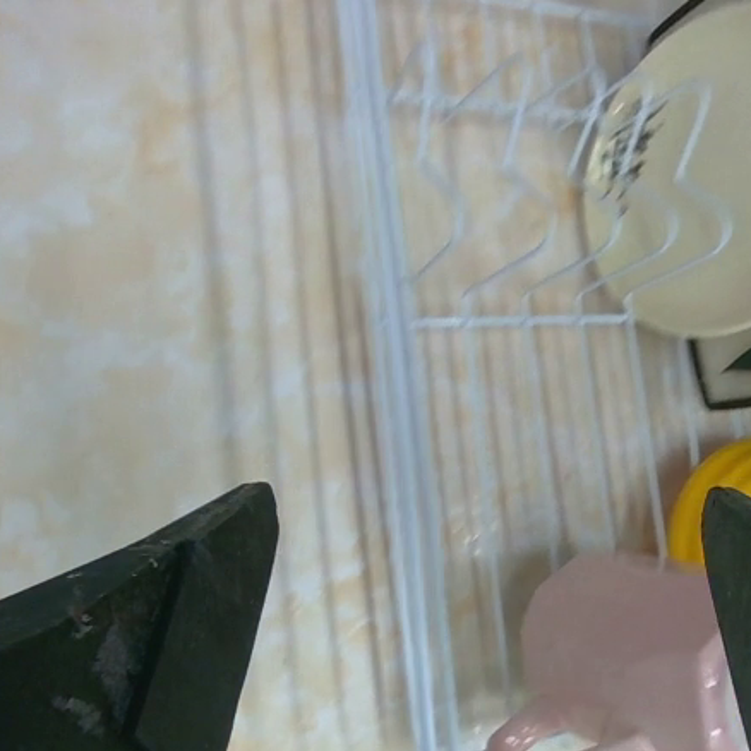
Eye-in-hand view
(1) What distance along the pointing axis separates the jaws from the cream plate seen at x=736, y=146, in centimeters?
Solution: approximately 24.1 cm
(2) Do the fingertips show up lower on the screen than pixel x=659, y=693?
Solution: no
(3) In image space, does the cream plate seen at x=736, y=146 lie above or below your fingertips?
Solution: above
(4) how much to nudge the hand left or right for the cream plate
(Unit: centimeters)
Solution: 12.0 cm to the right
